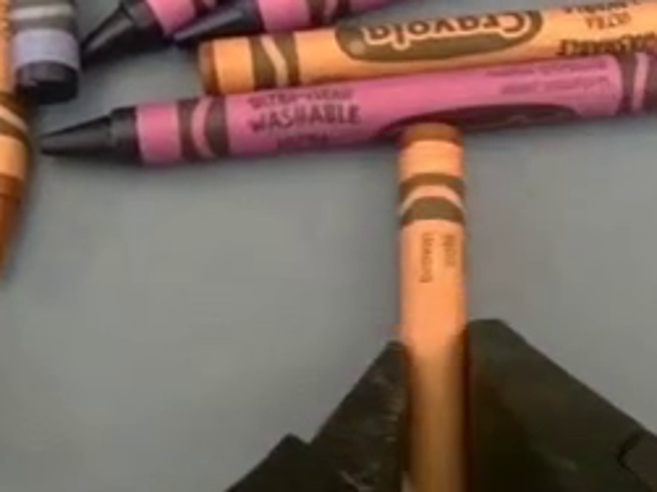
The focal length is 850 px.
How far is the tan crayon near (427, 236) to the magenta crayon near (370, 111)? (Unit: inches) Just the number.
0.8
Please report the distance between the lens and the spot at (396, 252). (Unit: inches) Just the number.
4.5
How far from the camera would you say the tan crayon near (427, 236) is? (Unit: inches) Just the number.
4.2
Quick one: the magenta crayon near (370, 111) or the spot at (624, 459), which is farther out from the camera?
magenta crayon near (370, 111)
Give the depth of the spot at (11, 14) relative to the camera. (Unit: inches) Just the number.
4.4
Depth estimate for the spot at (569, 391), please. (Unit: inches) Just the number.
3.3
